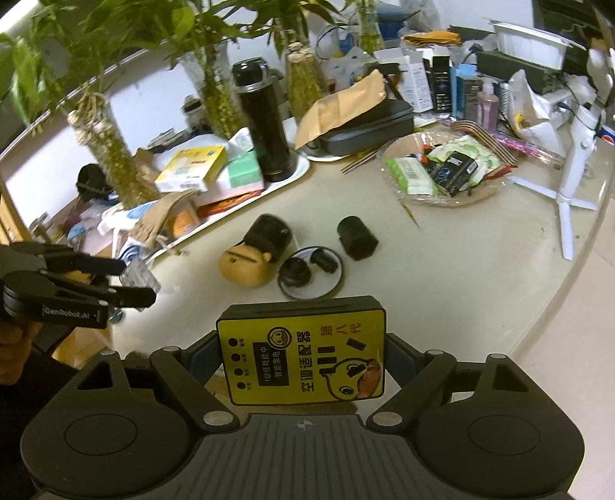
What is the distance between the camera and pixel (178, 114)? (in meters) 0.897 m
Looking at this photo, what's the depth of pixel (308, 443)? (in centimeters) 4.8 cm
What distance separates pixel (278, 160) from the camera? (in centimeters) 51.2 cm
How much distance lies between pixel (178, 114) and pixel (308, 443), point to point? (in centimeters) 114.7 cm
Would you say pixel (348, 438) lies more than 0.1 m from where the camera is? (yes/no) no
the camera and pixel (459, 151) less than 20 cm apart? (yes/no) no
